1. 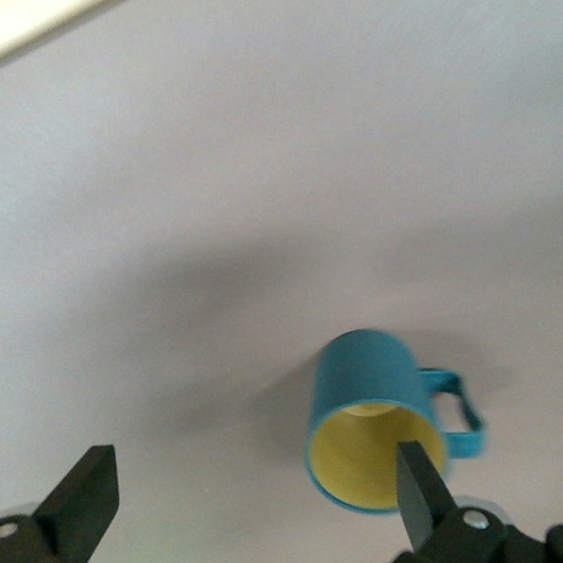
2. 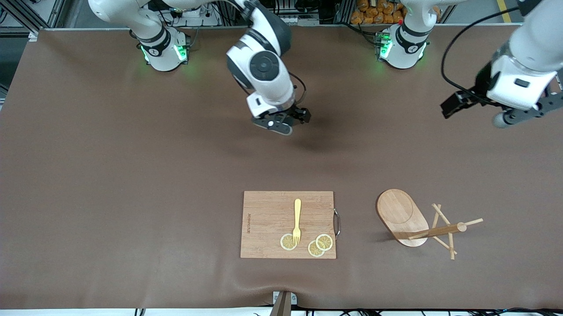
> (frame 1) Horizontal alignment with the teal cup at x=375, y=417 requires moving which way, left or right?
right
